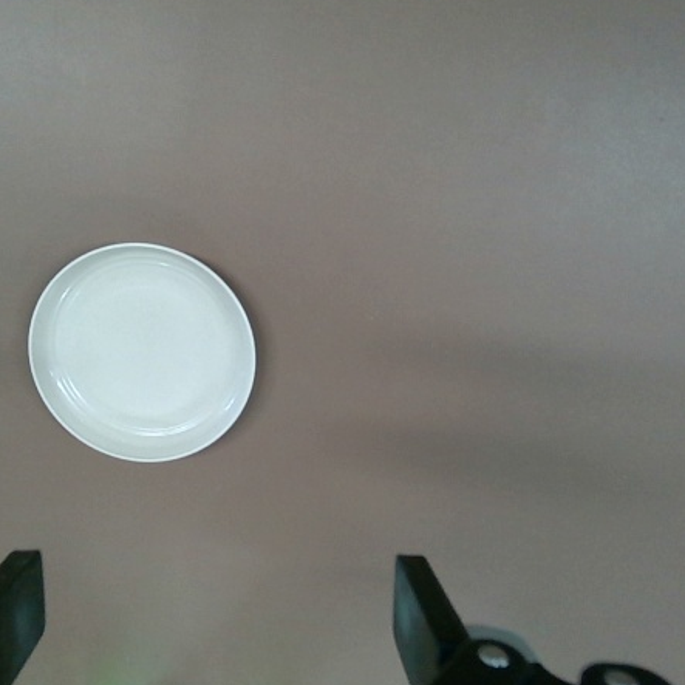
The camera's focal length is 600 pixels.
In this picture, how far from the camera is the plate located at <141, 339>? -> 535 mm
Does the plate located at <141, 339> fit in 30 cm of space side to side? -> yes
